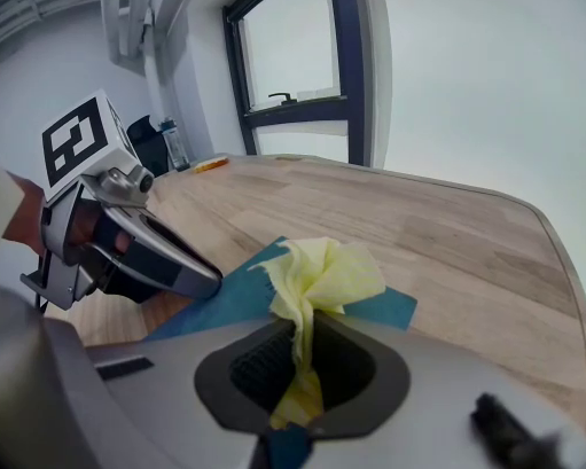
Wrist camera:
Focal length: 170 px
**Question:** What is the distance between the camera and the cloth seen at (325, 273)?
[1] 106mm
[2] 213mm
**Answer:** [1] 106mm

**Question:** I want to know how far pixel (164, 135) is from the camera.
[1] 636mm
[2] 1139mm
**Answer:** [1] 636mm

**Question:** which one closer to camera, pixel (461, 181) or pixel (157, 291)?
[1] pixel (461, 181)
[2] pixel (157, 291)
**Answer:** [2] pixel (157, 291)

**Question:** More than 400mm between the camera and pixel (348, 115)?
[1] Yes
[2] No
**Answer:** [1] Yes

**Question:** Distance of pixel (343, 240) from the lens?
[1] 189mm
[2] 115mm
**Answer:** [1] 189mm

